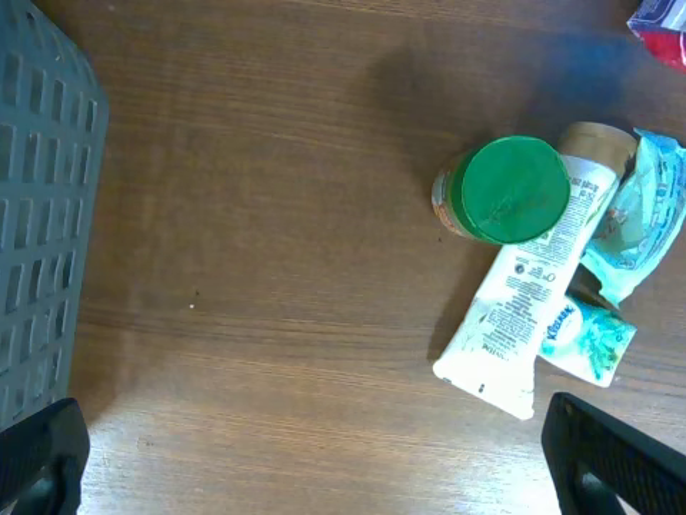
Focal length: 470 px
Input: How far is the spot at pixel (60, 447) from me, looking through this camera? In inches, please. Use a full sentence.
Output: The spot at pixel (60, 447) appears at a camera distance of 3.3 inches.
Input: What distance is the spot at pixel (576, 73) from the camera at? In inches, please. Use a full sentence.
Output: In camera coordinates, the spot at pixel (576, 73) has a depth of 14.1 inches.
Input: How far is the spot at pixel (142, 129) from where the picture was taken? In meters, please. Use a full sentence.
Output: In camera coordinates, the spot at pixel (142, 129) has a depth of 0.353 meters.
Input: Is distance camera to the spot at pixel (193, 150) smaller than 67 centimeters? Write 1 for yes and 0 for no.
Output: 1
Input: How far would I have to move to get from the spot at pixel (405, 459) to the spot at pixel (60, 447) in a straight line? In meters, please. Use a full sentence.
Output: Measured in 3D, the distance from the spot at pixel (405, 459) to the spot at pixel (60, 447) is 0.347 meters.
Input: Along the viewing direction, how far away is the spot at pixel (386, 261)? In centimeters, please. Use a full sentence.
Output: The camera is separated from the spot at pixel (386, 261) by 36.9 centimeters.
